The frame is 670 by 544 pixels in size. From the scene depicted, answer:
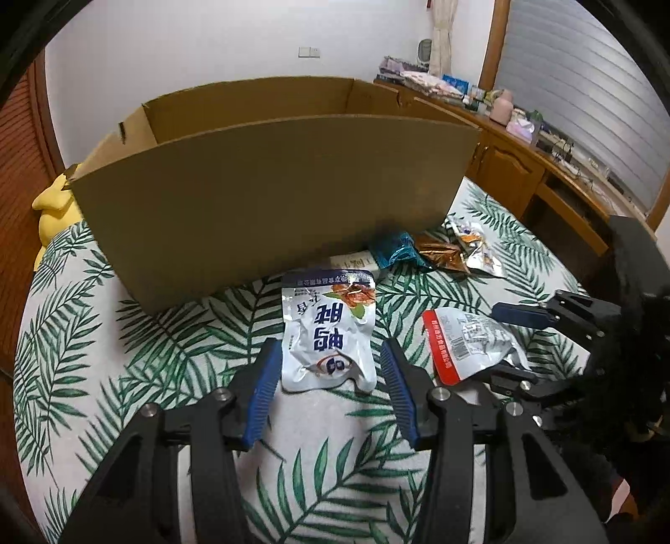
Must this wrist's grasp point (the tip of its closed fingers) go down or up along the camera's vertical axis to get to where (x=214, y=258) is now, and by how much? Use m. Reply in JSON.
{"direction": "up", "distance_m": 0.048}

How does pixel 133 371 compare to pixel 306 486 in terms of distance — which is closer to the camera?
pixel 306 486

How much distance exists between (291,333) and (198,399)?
0.249 ft

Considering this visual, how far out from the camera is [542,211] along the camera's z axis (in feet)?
3.63

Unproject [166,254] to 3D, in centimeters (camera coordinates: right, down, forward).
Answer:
(-10.2, -1.4, 13.4)

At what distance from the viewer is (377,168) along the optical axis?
162 mm

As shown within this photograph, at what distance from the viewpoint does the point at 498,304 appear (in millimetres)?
188

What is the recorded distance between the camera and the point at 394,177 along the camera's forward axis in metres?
0.18

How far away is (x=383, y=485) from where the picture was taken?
0.11m

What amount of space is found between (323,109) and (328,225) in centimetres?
25.0

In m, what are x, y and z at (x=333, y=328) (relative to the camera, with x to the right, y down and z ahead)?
(0.000, 0.031, 0.156)

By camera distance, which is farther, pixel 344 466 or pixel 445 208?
pixel 445 208

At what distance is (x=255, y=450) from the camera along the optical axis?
11.8 cm

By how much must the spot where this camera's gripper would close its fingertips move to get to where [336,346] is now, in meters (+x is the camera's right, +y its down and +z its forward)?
(0.003, 0.005, 0.018)

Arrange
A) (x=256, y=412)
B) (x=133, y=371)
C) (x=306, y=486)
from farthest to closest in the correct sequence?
(x=133, y=371), (x=306, y=486), (x=256, y=412)

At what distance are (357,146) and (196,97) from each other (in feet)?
0.82

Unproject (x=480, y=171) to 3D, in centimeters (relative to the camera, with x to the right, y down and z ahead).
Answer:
(84.3, -60.6, 119.6)

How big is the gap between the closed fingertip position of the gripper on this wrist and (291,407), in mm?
50

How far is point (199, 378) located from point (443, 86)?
6.335ft

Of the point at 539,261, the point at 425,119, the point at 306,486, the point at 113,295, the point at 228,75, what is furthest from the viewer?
the point at 228,75

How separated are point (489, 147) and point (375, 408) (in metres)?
1.48

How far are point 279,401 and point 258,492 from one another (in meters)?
0.06

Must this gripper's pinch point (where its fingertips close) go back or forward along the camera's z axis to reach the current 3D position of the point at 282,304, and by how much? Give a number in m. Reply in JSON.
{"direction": "forward", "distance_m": 0.054}

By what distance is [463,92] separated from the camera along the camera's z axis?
1296 mm

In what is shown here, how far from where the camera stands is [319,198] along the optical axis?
6.36 inches

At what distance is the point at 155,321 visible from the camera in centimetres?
16.2

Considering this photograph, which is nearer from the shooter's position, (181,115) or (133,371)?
(133,371)
